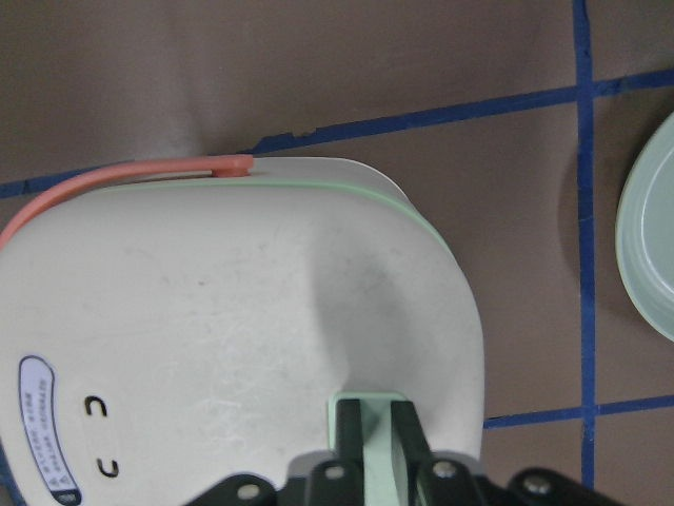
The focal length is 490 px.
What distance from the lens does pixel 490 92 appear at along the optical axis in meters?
0.312

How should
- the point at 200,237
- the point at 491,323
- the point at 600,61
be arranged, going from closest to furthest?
1. the point at 200,237
2. the point at 600,61
3. the point at 491,323

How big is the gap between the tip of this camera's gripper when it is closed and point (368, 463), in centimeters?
1.5

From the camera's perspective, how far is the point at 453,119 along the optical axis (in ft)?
1.042

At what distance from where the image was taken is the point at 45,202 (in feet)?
0.642

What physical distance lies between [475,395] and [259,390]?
0.077 metres

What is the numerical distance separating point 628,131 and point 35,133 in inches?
15.51

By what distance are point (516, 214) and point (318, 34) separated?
0.580 feet

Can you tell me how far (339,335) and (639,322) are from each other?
29.1cm

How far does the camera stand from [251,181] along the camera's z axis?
173 millimetres

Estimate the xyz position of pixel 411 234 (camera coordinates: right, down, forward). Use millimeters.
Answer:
(23, -5, 164)

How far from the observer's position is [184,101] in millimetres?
319

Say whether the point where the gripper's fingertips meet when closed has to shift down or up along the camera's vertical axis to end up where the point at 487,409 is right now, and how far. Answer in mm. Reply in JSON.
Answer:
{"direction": "down", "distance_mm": 64}

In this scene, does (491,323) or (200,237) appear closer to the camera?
(200,237)

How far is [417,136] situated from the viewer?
0.321 meters

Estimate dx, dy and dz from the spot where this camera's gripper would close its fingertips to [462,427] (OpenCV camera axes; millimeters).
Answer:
(32, 4, 15)

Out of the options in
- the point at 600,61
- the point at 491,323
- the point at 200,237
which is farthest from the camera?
the point at 491,323

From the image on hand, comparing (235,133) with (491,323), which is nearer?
(235,133)

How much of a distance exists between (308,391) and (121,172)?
0.113 meters

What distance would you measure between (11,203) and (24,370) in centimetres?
22.1

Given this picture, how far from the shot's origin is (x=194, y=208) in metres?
0.161

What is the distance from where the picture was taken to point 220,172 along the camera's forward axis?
18.9cm

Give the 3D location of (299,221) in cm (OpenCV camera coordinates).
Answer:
(-1.4, -0.9, 15.7)

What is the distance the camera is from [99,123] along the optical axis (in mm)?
324

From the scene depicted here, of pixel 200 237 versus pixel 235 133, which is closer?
pixel 200 237

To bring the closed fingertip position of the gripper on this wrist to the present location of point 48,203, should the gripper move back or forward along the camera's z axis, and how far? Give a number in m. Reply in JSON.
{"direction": "forward", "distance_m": 0.036}

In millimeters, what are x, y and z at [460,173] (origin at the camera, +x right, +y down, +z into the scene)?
(79, -51, 327)
